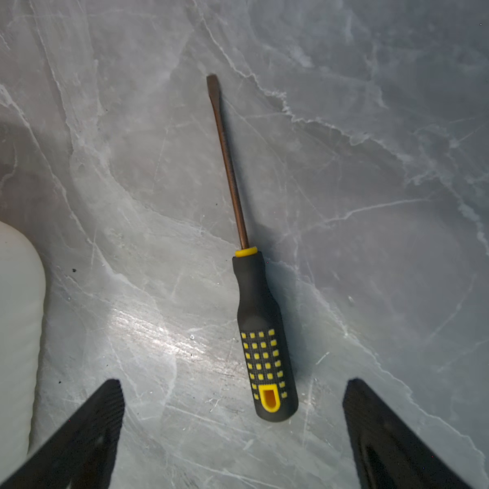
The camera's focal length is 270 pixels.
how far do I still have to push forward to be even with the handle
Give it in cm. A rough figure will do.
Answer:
about 5 centimeters
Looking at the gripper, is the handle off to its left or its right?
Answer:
right
